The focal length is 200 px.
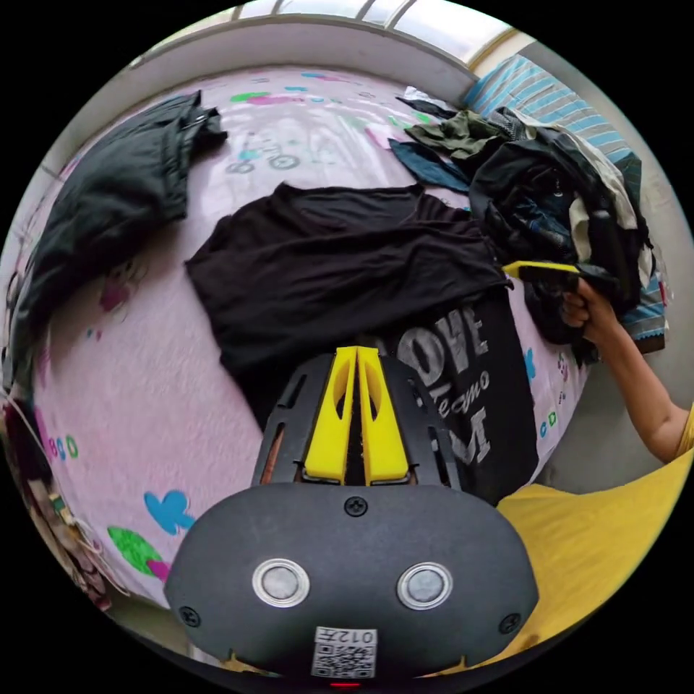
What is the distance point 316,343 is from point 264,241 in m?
0.18

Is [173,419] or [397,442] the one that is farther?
[173,419]

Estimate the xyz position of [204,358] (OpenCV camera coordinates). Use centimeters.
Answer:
(-20.0, 0.8, 23.7)

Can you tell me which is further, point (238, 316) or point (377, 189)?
point (377, 189)

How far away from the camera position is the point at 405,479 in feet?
0.20

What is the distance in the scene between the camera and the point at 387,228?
314 millimetres

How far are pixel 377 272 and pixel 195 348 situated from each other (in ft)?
0.96

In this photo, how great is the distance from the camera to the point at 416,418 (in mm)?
79

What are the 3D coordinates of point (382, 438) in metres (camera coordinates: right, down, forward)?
(0.012, 0.032, 0.073)

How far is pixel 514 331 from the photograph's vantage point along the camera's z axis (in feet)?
1.28

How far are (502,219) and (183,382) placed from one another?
2.715ft

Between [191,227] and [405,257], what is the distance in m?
0.38

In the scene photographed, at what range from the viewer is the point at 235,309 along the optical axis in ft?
0.79

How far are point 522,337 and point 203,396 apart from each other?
715 millimetres

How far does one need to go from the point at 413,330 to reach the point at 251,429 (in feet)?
0.94

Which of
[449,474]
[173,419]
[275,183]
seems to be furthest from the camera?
[275,183]

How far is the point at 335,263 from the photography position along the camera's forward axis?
0.967 ft

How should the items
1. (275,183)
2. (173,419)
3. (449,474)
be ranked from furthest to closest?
(275,183) > (173,419) > (449,474)

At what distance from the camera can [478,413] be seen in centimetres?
32.9

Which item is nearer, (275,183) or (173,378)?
(173,378)

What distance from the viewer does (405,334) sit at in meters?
0.32

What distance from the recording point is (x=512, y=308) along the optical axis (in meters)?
0.44

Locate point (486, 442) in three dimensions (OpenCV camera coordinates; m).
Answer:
(0.273, 0.177, 0.328)
